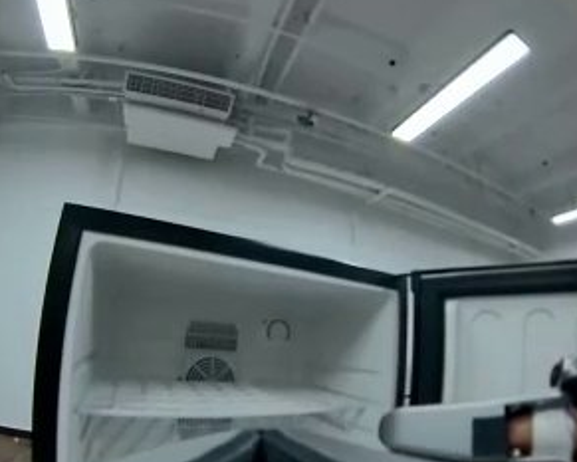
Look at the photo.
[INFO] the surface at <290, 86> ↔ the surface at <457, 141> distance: 213 cm
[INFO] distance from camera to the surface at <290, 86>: 299 cm
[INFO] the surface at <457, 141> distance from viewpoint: 355 cm
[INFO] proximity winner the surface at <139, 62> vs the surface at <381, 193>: The surface at <139, 62>
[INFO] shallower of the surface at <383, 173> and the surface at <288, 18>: The surface at <288, 18>
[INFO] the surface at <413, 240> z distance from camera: 396 cm
